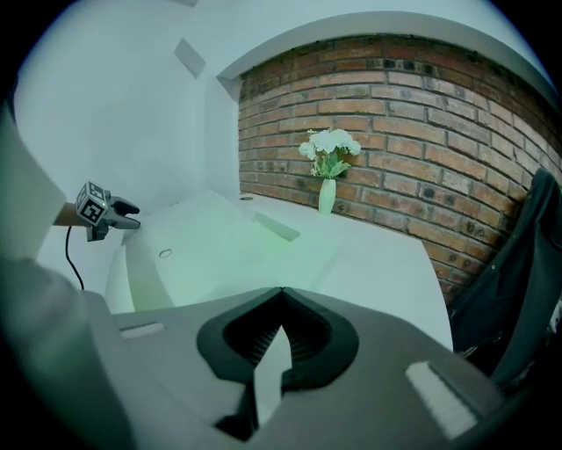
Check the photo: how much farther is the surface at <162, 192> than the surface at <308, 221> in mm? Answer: 112
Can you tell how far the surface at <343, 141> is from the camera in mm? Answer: 313
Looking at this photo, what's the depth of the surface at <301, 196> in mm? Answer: 543
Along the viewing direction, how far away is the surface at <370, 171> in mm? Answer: 361
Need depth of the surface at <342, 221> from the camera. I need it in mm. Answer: 413
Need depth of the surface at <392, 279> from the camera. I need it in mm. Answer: 191
